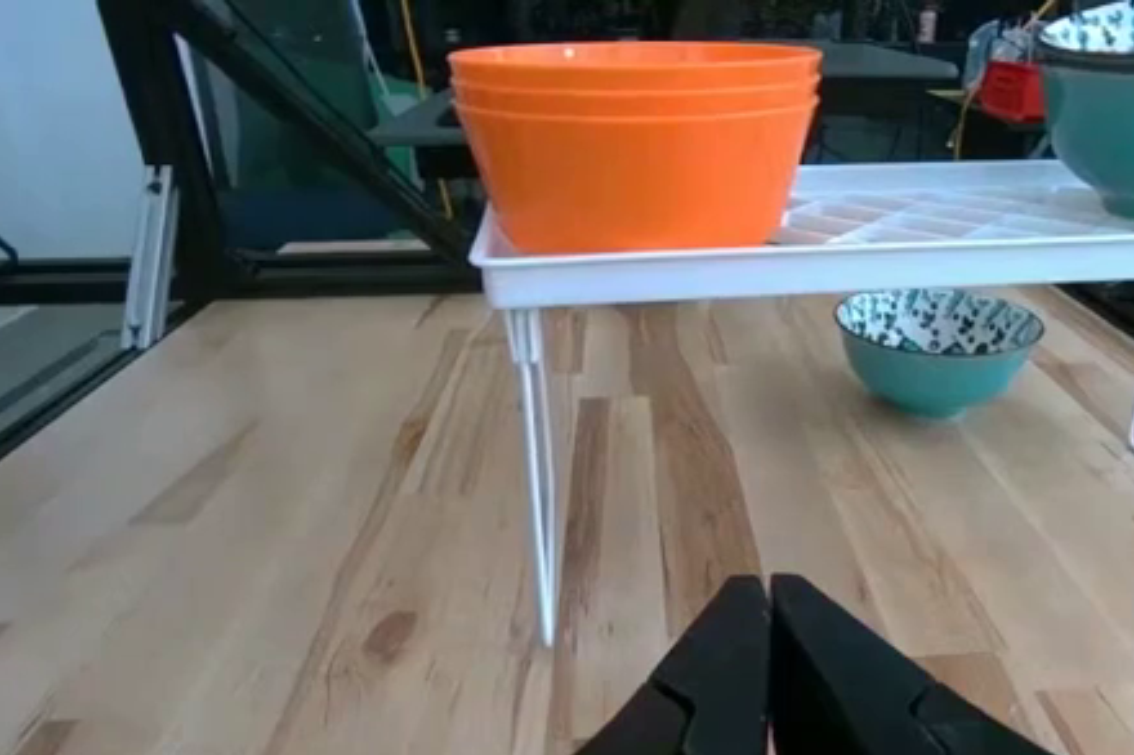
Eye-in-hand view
quick one: does the whitish patterned mini bowl at <972, 333> move right or left to get to the plain orange-red mini bowl at <777, 94>? -> left
Which way must the orange bowl at <663, 181> move to reach the white lattice tray at <931, 217>, left or right? -> right
depth relative to the camera, the whitish patterned mini bowl at <972, 333> vs the plain orange-red mini bowl at <777, 94>: farther or closer? -> farther
Relative to the plain orange-red mini bowl at <777, 94>, is the whitish patterned mini bowl at <972, 333> up or down in the image? -> down
Is the whitish patterned mini bowl at <972, 333> a place that the orange bowl at <663, 181> reaches by moving closer to the camera or farther from the camera? -> farther
To head to the white lattice tray at <931, 217>, should the whitish patterned mini bowl at <972, 333> move down or up in the image? -> up
